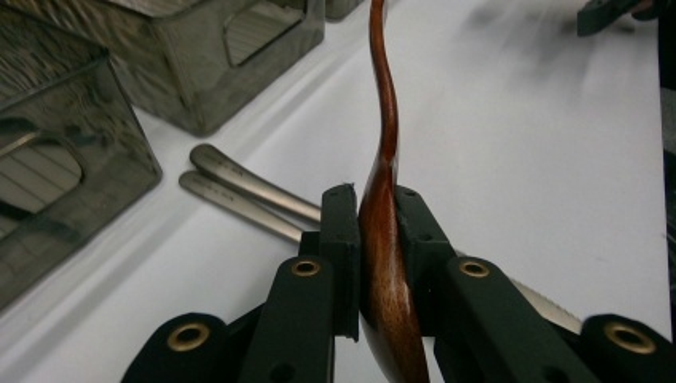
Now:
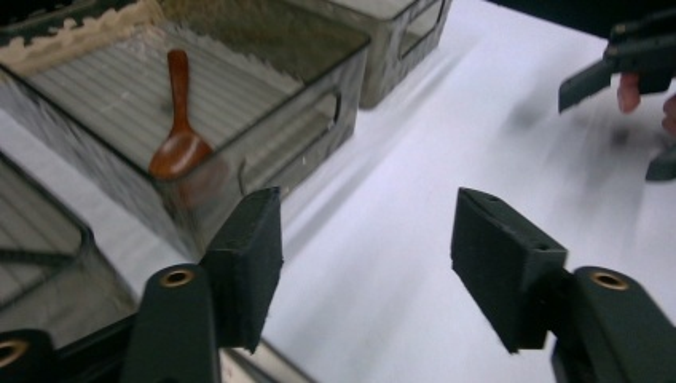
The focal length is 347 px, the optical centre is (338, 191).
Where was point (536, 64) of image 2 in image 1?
out of view
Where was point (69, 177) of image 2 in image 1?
hidden
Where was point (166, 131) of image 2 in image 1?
hidden
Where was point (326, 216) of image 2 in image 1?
[304, 98]
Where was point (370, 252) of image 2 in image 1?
[345, 120]
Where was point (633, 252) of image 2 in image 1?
[573, 107]
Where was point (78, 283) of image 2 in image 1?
[100, 94]
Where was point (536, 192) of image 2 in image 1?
[489, 71]
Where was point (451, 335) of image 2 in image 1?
[418, 169]
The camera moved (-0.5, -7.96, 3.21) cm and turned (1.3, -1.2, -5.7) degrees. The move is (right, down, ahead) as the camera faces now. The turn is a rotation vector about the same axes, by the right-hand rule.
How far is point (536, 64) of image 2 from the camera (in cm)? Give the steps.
Match in image 1: out of view, so can't triangulate
Depth ≈ 35.7 cm
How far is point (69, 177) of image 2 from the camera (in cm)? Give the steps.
Match in image 1: hidden, so can't triangulate
Depth ≈ 22.1 cm
